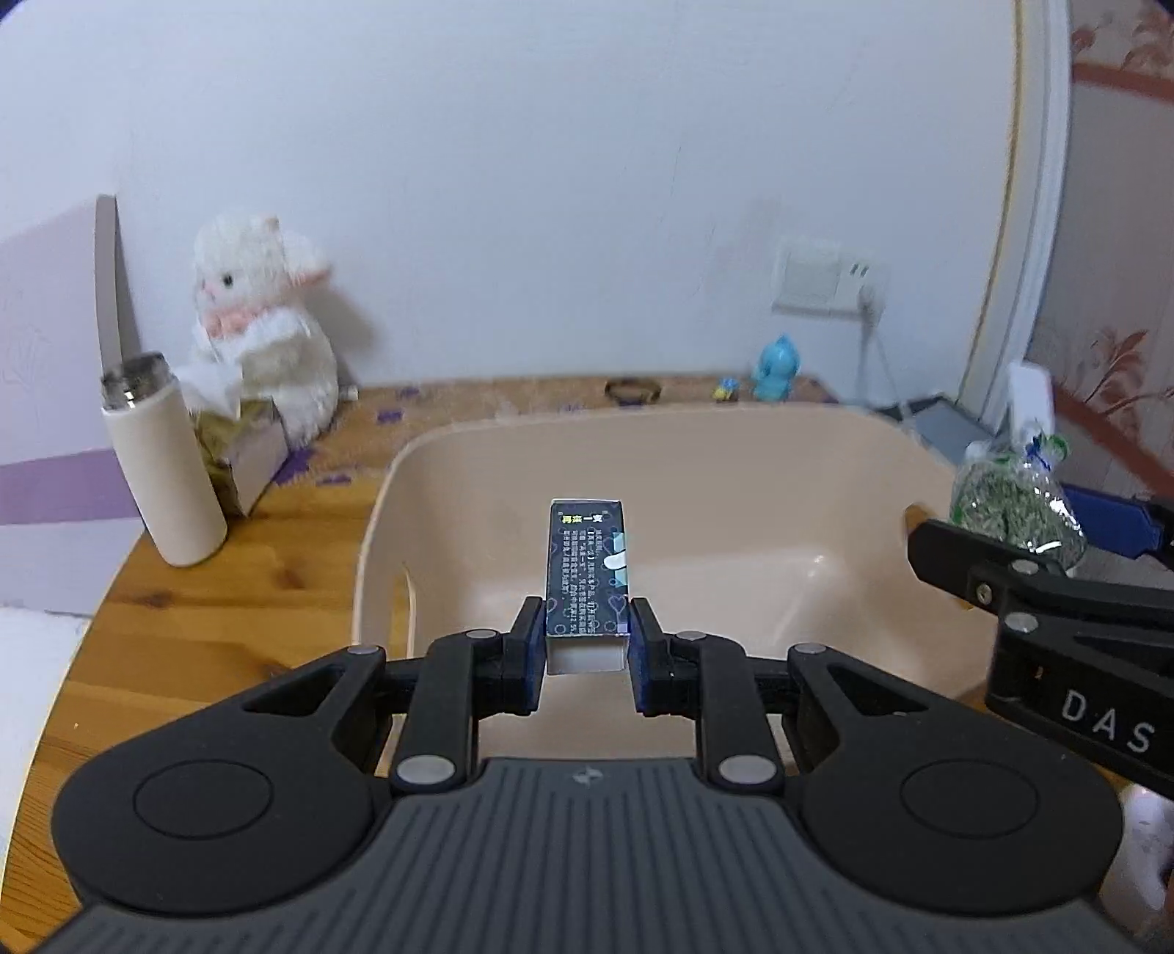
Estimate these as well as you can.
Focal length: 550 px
If a laser pointer's dot moved from the white plush toy to the blue figurine on a screen displaying this picture, would it travel right or left?
Answer:
Right
Were the two exactly the same model, which would appear bigger in this gripper's view, the cream flask or the blue figurine?
Answer:
The cream flask
Which side of the blue figurine would you tap to send it away from the middle of the picture, left or right?
Answer:
Left
Relative to the cream flask, is steering to the right a move away from or toward it?
Answer:
Away from
If the true camera distance of the blue figurine were mistakenly recorded as the distance of the cream flask, would the recorded value for the cream flask be too low or too high?
Answer:
Too high
After a vertical flip (top swapped with bottom), which half of the image would the white plush toy be in, right or left?
Answer:
Left
